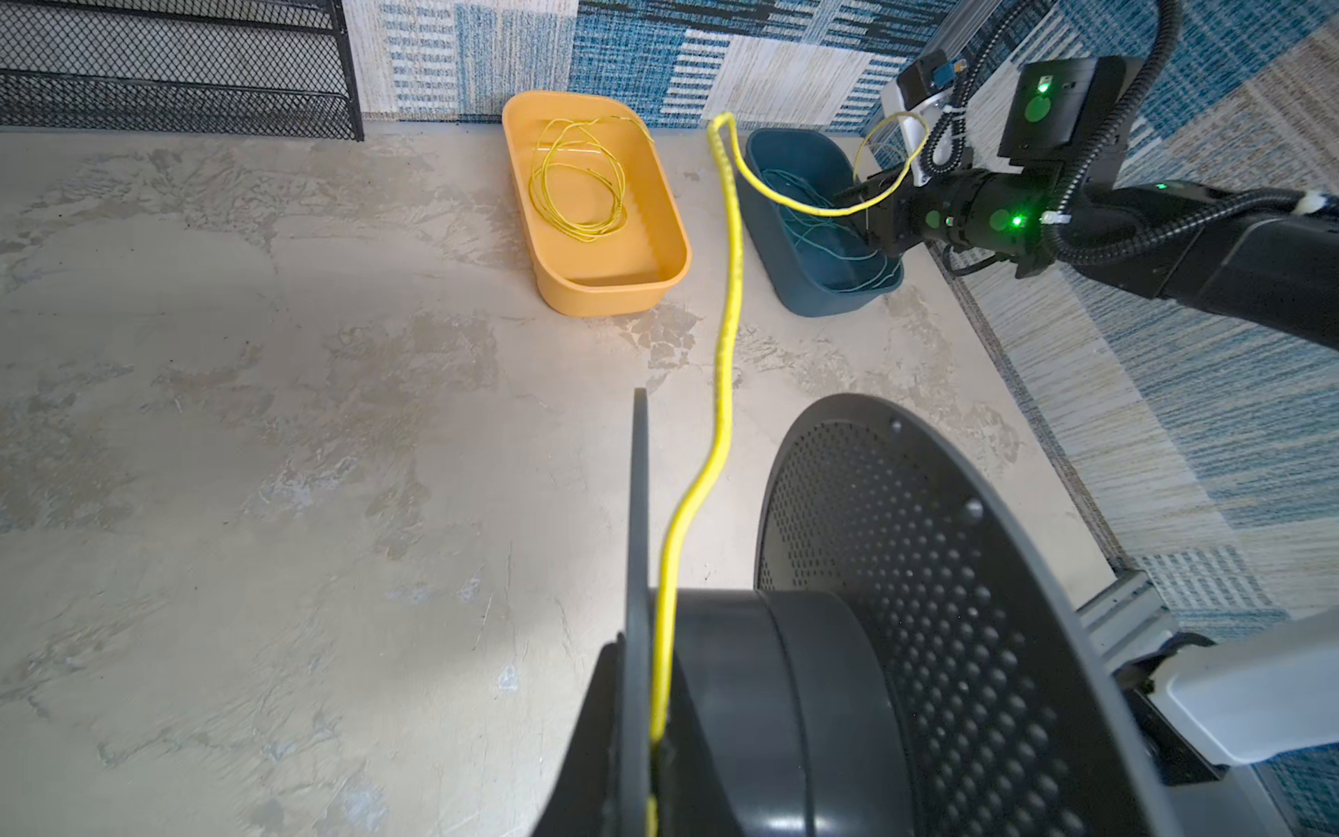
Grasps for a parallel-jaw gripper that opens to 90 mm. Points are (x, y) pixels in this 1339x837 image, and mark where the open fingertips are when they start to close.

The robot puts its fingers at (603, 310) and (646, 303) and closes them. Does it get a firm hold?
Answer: No

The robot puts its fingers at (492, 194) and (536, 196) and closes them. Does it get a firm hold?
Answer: Yes

